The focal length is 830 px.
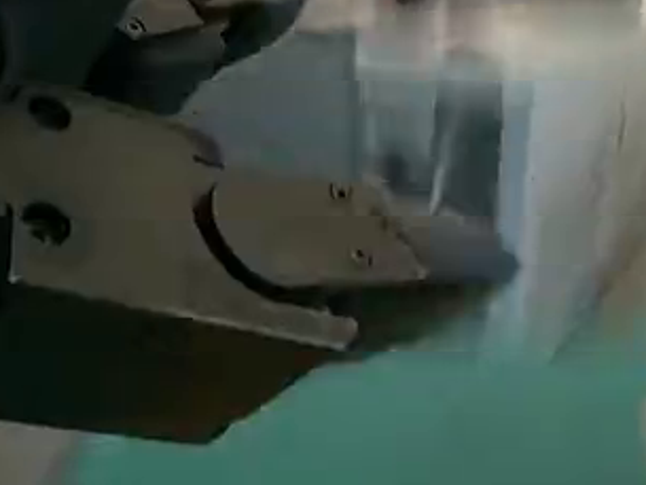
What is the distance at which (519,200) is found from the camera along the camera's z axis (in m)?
1.464

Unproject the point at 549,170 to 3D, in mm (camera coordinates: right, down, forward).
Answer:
(405, -133, 1548)

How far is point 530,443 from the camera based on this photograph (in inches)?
17.89

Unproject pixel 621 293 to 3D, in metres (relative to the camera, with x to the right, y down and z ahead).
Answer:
(0.680, 0.111, 2.018)

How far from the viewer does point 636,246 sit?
2.216 m

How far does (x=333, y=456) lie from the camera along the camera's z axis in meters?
0.430

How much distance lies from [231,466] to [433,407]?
12.4 cm

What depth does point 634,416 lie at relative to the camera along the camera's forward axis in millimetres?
486

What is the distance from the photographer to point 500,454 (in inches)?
17.41

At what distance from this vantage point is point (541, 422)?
1.549ft

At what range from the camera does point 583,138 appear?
1670mm

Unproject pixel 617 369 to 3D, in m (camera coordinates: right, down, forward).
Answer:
(0.175, 0.075, 0.532)

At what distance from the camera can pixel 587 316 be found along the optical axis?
192.6 centimetres

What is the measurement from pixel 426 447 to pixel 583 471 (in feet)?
0.246
